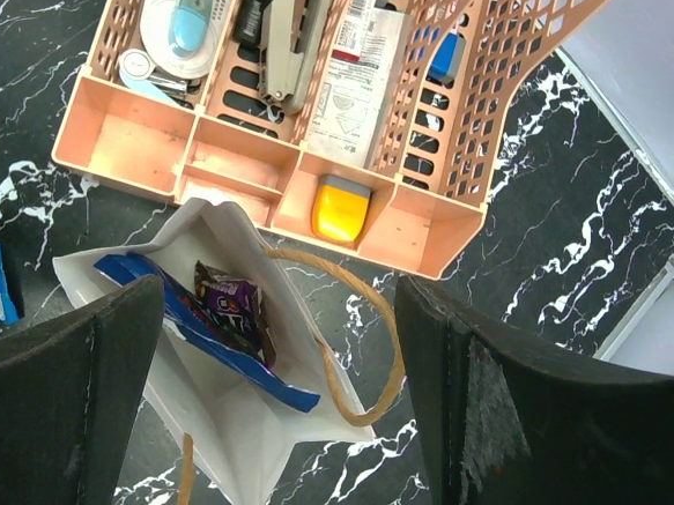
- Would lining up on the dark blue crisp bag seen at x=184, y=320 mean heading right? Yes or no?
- no
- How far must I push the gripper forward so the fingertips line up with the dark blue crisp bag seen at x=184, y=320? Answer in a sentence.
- Looking down the gripper's axis, the fingertips are behind the dark blue crisp bag seen at x=184, y=320 by 3 centimeters.
